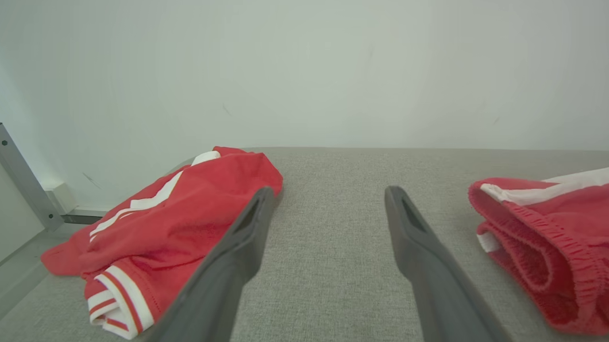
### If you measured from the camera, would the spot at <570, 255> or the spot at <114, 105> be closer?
The spot at <570, 255>.

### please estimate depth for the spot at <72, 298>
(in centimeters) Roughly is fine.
26 cm.

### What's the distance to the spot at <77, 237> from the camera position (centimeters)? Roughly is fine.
31 cm.

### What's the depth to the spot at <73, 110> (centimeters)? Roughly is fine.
76 cm.

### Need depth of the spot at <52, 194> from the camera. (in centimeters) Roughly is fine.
85 cm.

